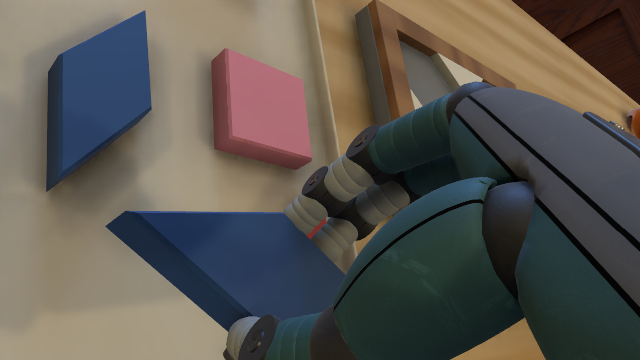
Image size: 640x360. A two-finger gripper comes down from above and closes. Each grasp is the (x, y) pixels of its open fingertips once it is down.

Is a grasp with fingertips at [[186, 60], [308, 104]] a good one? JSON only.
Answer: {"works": true}

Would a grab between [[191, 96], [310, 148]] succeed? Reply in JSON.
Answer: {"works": true}

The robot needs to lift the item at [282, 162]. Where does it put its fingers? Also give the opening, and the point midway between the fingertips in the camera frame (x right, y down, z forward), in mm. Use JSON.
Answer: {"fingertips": [[190, 97], [308, 116]], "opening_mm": 78, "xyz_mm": [-34, -38, 268]}

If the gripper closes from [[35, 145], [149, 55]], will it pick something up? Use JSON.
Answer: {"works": false, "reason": "finger_hits_object"}

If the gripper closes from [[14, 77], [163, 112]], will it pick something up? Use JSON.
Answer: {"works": true}

